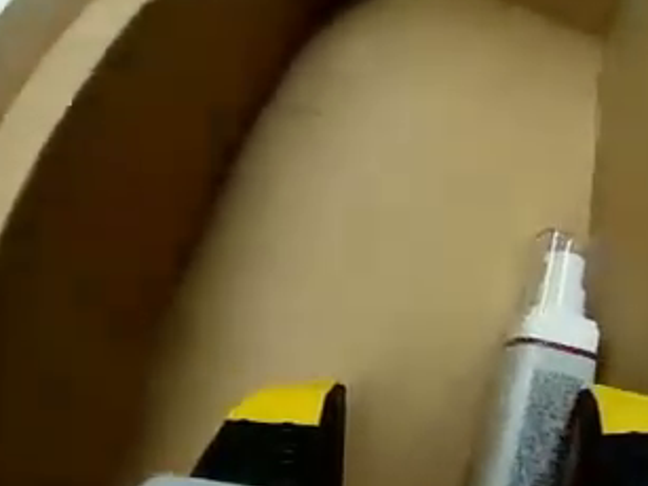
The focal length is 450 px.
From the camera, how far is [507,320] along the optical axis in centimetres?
14.9

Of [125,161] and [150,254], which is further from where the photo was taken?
[150,254]

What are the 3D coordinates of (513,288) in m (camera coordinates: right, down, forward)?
(0.069, 0.018, 0.153)

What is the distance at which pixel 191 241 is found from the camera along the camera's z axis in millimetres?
163

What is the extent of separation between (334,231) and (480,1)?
0.495 ft

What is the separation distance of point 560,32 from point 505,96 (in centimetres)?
6.3

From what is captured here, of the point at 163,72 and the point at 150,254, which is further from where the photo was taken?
the point at 150,254

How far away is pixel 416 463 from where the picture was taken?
0.446 feet

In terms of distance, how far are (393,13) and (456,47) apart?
3.8 centimetres

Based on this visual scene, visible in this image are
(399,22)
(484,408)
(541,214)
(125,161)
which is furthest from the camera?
(399,22)

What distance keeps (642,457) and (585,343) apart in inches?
1.98

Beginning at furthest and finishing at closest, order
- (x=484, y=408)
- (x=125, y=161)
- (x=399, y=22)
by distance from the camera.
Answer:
(x=399, y=22) → (x=484, y=408) → (x=125, y=161)

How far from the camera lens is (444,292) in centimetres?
15.5

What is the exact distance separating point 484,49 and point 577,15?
0.201 ft

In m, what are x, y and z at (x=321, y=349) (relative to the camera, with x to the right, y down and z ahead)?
(-0.002, 0.037, 0.152)

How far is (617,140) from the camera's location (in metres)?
0.146

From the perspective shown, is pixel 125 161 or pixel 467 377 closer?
pixel 125 161

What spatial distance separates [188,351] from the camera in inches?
6.08

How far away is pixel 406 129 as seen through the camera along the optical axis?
6.98 inches

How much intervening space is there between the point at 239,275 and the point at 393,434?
76mm

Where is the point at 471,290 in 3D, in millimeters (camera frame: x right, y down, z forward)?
(52, 18, 154)

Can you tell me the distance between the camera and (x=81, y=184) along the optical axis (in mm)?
103

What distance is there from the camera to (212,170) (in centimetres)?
16.2
